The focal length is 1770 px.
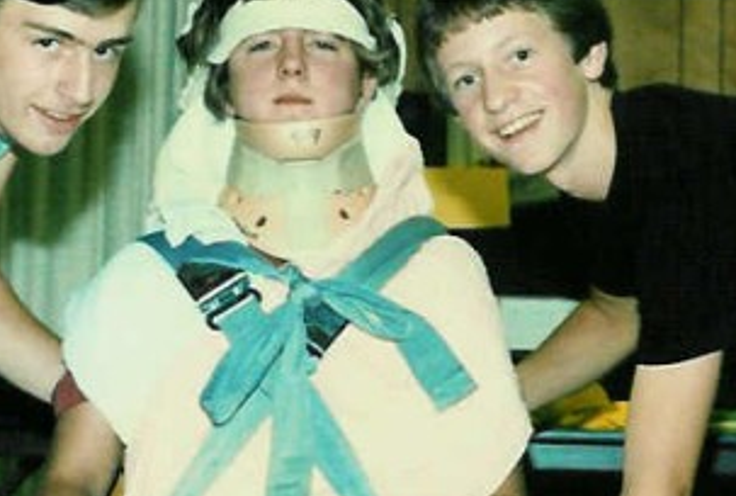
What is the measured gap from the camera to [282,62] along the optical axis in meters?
2.16

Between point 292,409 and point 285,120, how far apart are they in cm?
35

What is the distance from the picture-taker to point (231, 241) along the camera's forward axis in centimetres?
215

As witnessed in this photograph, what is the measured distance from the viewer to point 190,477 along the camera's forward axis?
80.7 inches

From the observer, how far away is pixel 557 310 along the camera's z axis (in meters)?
3.81

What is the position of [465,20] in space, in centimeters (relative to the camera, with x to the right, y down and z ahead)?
(11, -26, 203)

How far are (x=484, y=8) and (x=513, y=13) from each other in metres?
0.03

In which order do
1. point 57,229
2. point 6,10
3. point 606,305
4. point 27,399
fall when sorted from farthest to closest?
point 57,229 → point 27,399 → point 606,305 → point 6,10

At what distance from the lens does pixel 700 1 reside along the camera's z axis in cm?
505

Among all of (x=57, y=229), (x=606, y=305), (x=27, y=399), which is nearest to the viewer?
(x=606, y=305)

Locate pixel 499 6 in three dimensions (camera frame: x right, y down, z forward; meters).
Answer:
(0.15, -0.27, 2.03)

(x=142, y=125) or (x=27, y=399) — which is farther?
(x=142, y=125)

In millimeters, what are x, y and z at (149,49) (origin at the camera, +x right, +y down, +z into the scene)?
(-601, -546, 4848)

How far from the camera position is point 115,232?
487 cm

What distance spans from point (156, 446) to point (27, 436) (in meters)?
0.95

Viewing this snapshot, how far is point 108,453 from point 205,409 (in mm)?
139

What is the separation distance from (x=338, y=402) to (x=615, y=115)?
0.46 m

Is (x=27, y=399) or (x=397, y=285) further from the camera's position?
(x=27, y=399)

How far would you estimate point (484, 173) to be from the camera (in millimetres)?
3576

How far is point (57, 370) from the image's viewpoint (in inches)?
90.4

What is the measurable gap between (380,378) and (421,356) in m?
0.06

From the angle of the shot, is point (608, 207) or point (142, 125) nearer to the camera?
point (608, 207)

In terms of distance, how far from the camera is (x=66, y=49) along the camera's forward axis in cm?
199
